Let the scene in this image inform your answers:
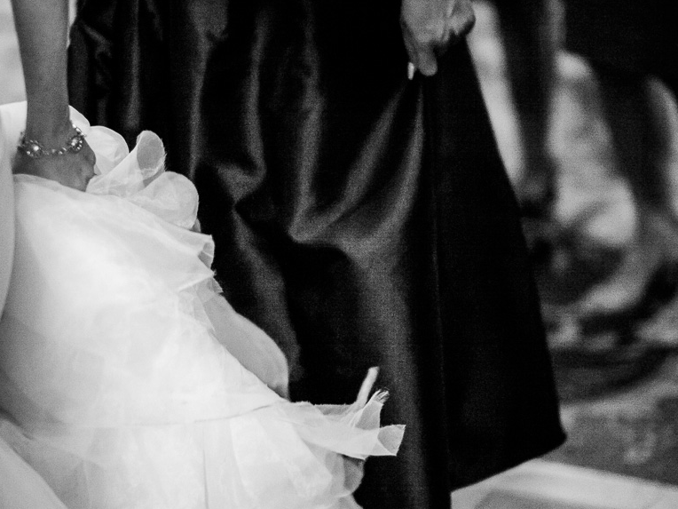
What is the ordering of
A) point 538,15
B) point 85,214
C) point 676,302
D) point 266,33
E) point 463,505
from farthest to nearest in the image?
point 538,15
point 676,302
point 463,505
point 266,33
point 85,214

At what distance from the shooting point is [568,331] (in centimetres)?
286

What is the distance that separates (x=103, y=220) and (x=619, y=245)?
1948 millimetres

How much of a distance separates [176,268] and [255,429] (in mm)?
215

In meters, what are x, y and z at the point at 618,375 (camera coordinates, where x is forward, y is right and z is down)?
(2.68, 0.56, 0.24)

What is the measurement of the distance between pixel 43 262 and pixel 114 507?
1.00ft

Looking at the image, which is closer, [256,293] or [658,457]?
[256,293]

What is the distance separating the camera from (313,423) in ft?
5.38

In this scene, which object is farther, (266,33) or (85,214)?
(266,33)

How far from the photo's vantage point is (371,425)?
5.51ft

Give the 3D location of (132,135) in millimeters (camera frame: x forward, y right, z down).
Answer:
(1943, -299, -172)

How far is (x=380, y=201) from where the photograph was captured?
1.90 m

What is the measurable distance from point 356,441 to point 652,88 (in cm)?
186

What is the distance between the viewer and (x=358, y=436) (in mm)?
1645

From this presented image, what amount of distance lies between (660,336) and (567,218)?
663 millimetres

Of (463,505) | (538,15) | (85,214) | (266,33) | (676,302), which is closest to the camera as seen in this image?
(85,214)

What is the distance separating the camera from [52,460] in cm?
161

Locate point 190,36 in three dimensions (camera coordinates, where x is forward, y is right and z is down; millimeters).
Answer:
(1873, -208, -304)

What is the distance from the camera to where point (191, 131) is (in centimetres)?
189

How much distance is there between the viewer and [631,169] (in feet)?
10.7

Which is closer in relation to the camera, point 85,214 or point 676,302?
point 85,214

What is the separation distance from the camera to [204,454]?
1.60 m

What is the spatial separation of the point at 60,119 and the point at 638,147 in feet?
6.78
